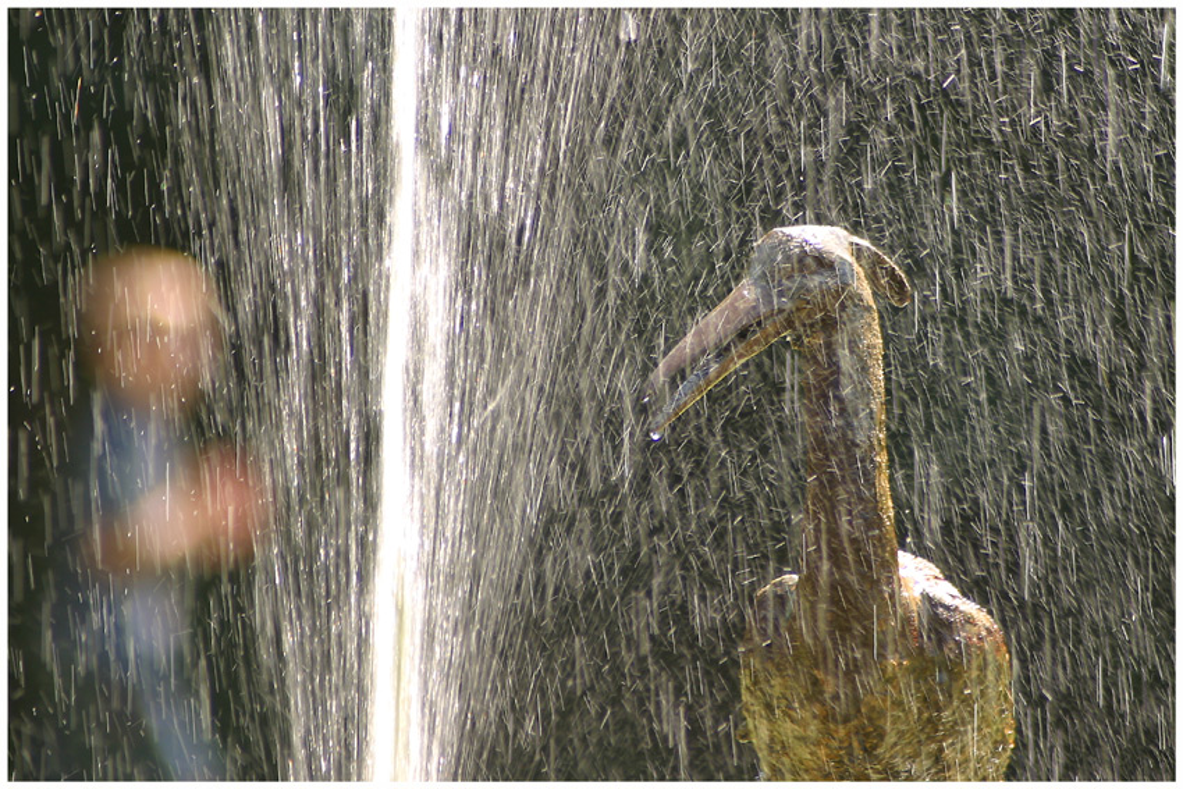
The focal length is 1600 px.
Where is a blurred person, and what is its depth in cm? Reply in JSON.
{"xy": [157, 493], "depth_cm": 216.7}
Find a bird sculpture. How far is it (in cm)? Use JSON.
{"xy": [855, 585], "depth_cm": 144.0}
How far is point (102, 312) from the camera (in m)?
2.102
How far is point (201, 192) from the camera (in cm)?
207.2
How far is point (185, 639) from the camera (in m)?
2.146
